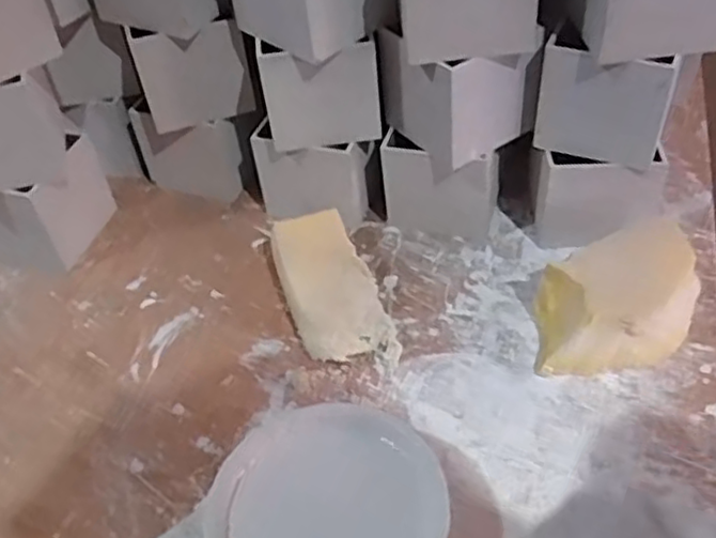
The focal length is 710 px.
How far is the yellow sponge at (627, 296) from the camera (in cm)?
64.9
